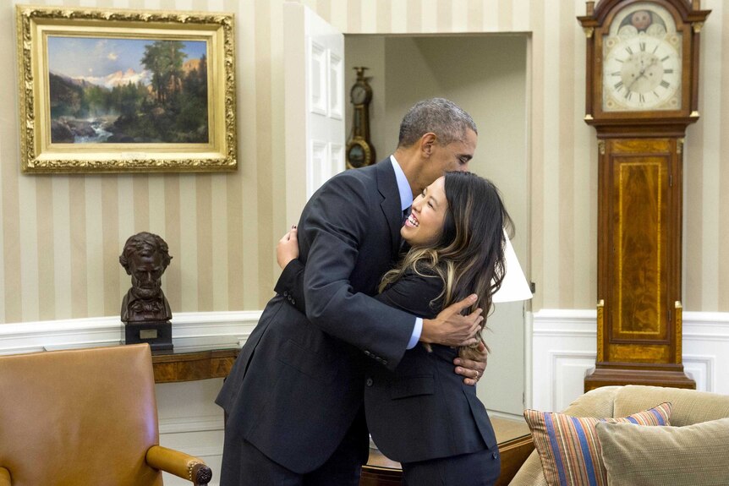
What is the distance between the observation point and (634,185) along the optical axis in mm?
3846

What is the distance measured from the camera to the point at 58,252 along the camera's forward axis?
4.02m

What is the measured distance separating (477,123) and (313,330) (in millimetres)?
3882

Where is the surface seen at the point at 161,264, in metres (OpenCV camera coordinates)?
(-0.94, 0.10, 3.86)

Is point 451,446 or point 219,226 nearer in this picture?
point 451,446

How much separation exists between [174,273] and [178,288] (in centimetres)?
8

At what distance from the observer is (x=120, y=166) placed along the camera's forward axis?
13.3 feet

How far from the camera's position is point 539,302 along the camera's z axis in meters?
4.20

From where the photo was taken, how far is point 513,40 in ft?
18.2

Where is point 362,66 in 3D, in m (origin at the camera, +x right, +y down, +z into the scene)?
(-0.02, -1.27, 6.02)

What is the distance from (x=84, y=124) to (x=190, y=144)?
1.66 ft

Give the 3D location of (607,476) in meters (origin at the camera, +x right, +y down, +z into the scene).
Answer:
(0.68, 0.66, 2.35)

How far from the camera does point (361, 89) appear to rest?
594 cm

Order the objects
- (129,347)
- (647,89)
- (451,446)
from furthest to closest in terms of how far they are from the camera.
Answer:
1. (647,89)
2. (129,347)
3. (451,446)

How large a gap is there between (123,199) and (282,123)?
863 millimetres

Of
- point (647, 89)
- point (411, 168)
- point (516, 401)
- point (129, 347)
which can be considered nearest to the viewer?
point (411, 168)

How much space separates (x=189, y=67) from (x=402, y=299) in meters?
2.63

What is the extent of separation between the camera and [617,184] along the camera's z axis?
3857 mm

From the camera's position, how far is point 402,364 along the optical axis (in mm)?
1857

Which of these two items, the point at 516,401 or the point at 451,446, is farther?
the point at 516,401

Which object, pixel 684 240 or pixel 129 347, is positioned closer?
pixel 129 347

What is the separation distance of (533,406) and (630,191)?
1176mm

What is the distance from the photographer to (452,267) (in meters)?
1.84
